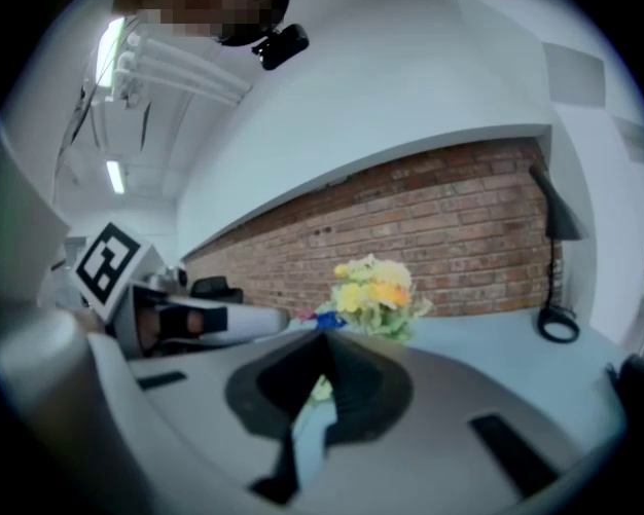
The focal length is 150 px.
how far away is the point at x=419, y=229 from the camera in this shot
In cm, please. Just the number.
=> 55.2
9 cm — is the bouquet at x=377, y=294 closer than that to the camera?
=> no
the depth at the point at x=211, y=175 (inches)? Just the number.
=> 56.6
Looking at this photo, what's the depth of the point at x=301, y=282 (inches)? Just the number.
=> 36.1
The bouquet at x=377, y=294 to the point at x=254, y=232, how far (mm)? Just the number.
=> 1163
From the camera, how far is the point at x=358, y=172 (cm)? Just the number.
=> 66.6
